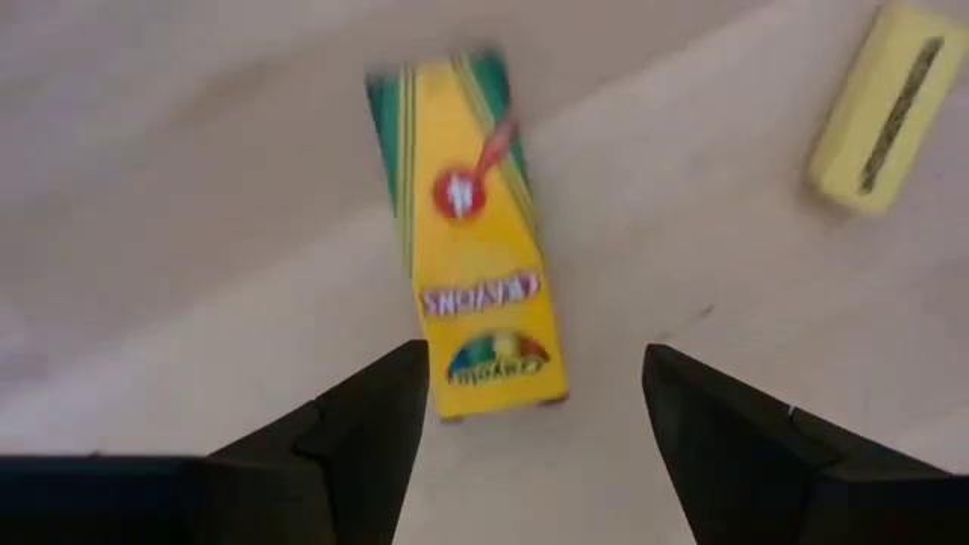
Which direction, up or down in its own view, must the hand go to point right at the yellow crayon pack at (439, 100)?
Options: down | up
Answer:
up
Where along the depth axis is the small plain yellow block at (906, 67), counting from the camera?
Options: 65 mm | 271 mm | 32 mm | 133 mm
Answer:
133 mm
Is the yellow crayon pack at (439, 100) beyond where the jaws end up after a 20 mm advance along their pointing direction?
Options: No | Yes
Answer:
Yes
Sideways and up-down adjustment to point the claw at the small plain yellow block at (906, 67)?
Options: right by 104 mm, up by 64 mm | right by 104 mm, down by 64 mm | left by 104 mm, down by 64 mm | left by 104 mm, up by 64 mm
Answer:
right by 104 mm, up by 64 mm
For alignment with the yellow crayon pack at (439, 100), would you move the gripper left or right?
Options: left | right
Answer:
left
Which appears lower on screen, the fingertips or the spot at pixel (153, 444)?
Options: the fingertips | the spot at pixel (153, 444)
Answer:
the spot at pixel (153, 444)
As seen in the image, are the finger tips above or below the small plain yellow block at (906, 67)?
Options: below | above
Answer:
below
